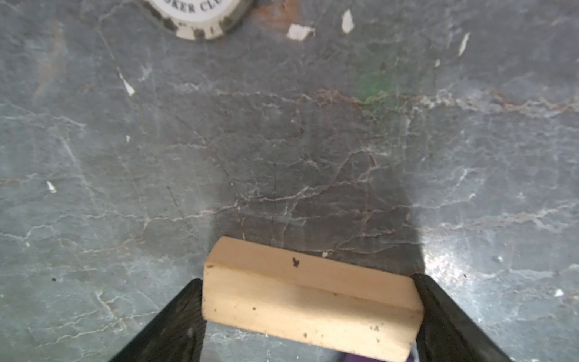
In the comparison between the surface at (442, 315) and the surface at (20, 221), the closer to the camera is the surface at (442, 315).
Measured from the camera, the surface at (136, 114) is 0.09 m away.
The camera sees the surface at (72, 22) at a depth of 0.08 m.
The extra depth of the surface at (202, 221) over the surface at (399, 103) is 0.03 m.
The surface at (545, 261) has a depth from the camera of 0.08 m.
The distance separating the surface at (20, 221) and the surface at (72, 22) is roughly 0.08 m.
